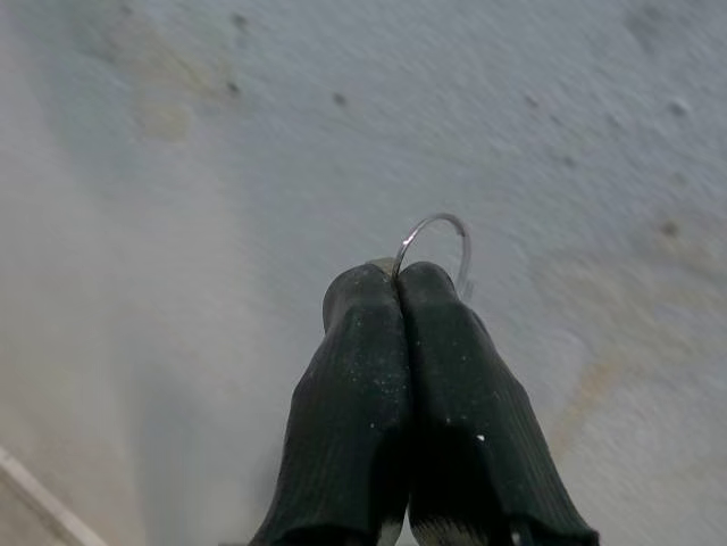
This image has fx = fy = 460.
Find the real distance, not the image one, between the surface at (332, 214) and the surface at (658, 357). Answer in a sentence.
The 3D distance between the surface at (332, 214) and the surface at (658, 357) comes to 14.1 centimeters.
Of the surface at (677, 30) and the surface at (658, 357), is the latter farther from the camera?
yes
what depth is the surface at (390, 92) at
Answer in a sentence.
Seen from the camera, the surface at (390, 92) lies at a depth of 17.5 centimeters.
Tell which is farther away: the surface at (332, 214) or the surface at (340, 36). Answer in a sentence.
Of the pair the surface at (332, 214) and the surface at (340, 36), the one farther out is the surface at (332, 214).
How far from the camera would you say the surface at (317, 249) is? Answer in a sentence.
The photo places the surface at (317, 249) at a depth of 22.7 centimeters.
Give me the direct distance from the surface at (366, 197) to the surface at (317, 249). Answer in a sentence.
The direct distance between the surface at (366, 197) and the surface at (317, 249) works out to 4.3 centimeters.
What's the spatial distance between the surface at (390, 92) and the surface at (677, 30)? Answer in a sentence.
The distance of the surface at (390, 92) from the surface at (677, 30) is about 9.1 centimeters.
